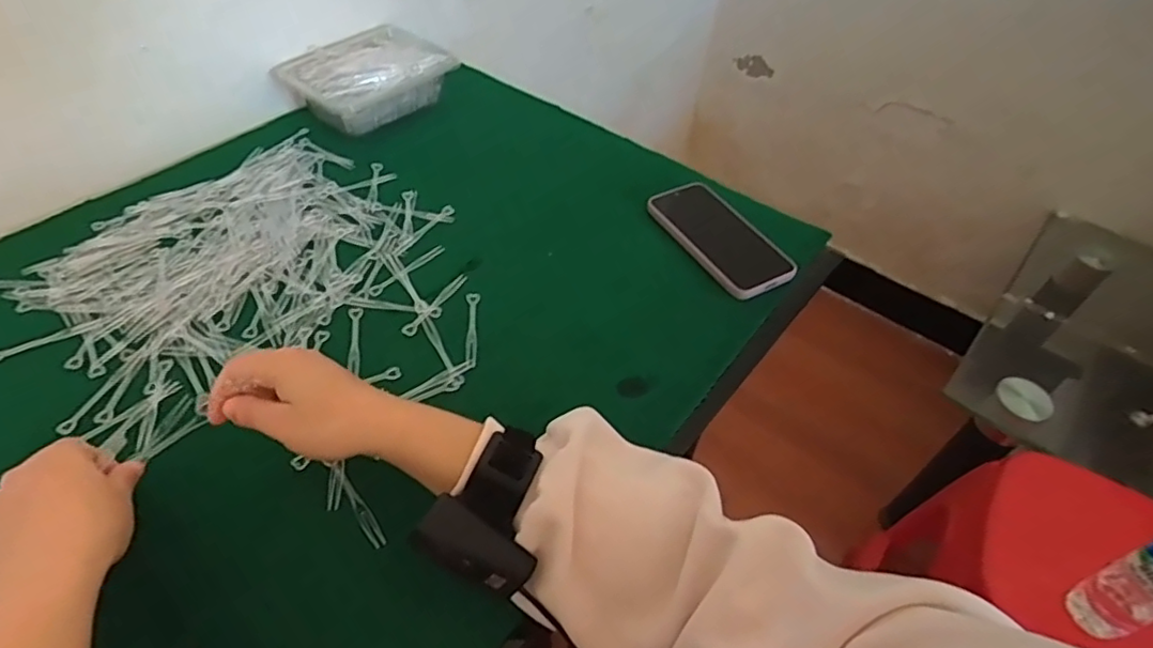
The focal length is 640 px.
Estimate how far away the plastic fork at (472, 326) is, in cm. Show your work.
Opposite edges: (473, 293), (471, 368)
Real size across the line of sight ≈ 6.7 cm
Size in pixels = √((473 - 471)² + (368 - 293)²) = 75 px
Depth = focal length × real size / size in pixels = 640 × 6.7 / 75 = 57.2 cm
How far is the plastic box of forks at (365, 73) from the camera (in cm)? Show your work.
Opposite edges: (271, 72), (459, 62)
Real size across the line of sight ≈ 22.9 cm
Size in pixels = √((459 - 271)² + (72 - 62)²) = 188 px
Depth = focal length × real size / size in pixels = 640 × 22.9 / 188 = 78.0 cm
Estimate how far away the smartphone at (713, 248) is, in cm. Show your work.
Opposite edges: (669, 189), (771, 289)
Real size across the line of sight ≈ 14.5 cm
Size in pixels = √((771 - 669)² + (289 - 189)²) = 143 px
Depth = focal length × real size / size in pixels = 640 × 14.5 / 143 = 64.9 cm
